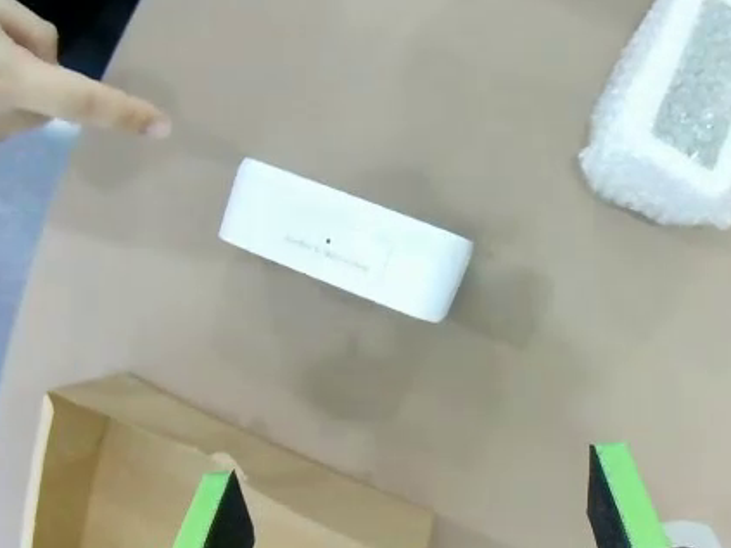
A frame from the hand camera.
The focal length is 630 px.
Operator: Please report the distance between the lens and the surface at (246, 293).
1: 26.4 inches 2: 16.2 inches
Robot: 2
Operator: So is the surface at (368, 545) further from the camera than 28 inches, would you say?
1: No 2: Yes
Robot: 1
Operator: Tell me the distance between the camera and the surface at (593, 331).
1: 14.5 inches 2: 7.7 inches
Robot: 1
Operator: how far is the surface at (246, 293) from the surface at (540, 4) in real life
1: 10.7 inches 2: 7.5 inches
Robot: 1
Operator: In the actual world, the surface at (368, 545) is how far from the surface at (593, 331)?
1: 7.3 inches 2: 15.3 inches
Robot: 1
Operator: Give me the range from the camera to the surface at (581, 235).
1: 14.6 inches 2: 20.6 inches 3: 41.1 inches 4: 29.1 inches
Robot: 1
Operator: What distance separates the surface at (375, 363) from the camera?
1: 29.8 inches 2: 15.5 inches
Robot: 2
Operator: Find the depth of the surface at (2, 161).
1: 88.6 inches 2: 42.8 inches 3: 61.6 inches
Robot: 3
